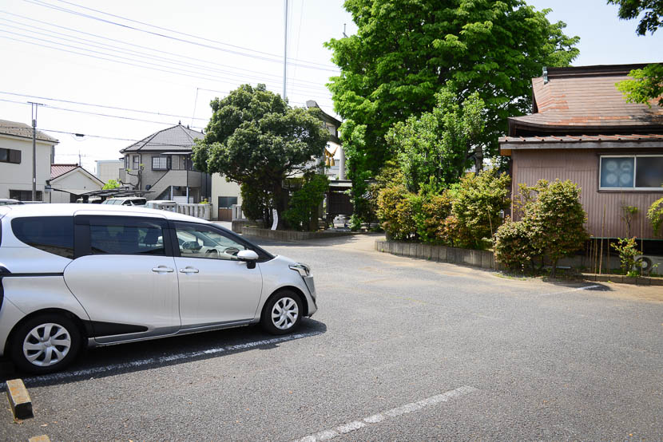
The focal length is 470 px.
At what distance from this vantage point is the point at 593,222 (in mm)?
12484

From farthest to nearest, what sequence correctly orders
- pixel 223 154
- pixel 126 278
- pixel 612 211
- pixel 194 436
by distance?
pixel 223 154 → pixel 612 211 → pixel 126 278 → pixel 194 436

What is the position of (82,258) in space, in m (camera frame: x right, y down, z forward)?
(-2.64, 0.40, 5.00)

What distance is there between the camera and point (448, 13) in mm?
21453

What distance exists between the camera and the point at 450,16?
2155 centimetres

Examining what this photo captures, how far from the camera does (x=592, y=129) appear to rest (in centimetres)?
1346

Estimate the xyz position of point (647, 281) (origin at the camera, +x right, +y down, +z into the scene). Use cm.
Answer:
(745, 142, 1111)

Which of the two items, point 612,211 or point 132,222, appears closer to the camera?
point 132,222

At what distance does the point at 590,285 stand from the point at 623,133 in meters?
5.11

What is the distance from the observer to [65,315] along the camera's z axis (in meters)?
4.83

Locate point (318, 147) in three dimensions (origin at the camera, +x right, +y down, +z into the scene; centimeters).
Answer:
(-61, -338, 2183)

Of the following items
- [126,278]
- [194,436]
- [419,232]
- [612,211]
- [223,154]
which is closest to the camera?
[194,436]

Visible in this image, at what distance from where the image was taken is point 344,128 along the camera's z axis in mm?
24438

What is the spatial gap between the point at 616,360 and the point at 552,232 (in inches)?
239

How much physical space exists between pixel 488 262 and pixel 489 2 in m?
14.4

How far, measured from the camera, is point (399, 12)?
2166 centimetres

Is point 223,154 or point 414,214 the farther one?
point 223,154

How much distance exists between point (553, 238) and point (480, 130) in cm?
610

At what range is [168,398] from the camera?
4254mm

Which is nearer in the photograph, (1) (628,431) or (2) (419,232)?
(1) (628,431)

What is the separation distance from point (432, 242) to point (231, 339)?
406 inches

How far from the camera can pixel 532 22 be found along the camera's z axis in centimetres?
2234

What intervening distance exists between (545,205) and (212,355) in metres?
8.93
